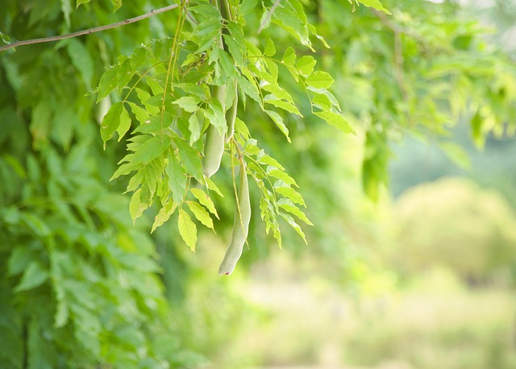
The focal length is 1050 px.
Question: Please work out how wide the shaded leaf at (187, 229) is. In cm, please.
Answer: 2.1

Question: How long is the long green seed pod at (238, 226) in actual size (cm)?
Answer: 12.8

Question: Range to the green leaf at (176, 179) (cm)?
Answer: 117.6

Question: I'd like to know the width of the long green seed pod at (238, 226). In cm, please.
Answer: 1.8

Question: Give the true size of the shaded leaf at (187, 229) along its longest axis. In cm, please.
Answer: 5.3

